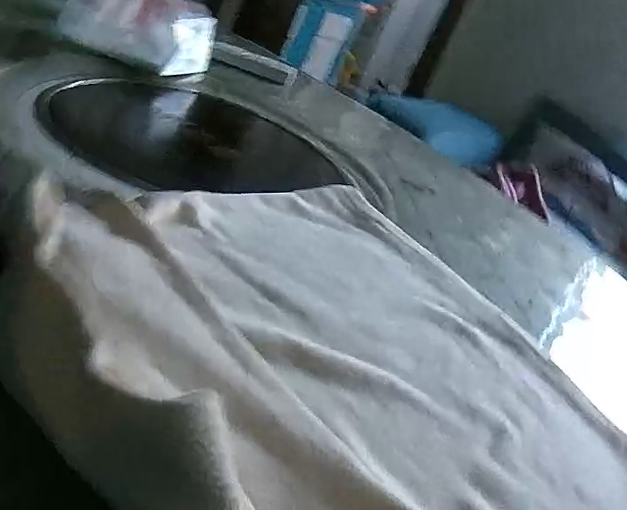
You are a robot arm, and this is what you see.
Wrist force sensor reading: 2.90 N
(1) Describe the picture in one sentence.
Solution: A cream cloth lies across a grey surface with a dark round inset, with a plastic bag and other household items in the blurry background.
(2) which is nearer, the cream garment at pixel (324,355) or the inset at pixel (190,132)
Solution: the cream garment
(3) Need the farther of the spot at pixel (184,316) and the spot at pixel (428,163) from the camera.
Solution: the spot at pixel (428,163)
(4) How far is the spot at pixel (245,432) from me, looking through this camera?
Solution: about 20.2 centimeters
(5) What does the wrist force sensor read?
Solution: 2.90 N
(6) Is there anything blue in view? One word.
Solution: Yes
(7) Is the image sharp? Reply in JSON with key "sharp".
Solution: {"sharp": false}
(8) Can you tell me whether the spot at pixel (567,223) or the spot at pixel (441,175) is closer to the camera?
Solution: the spot at pixel (441,175)
